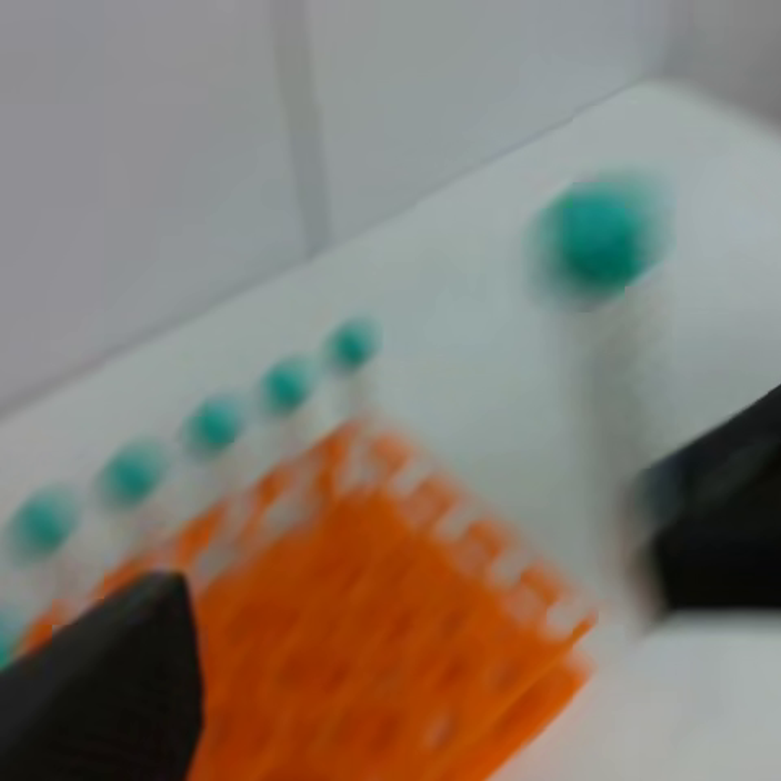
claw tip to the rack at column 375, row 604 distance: 33.4 centimetres
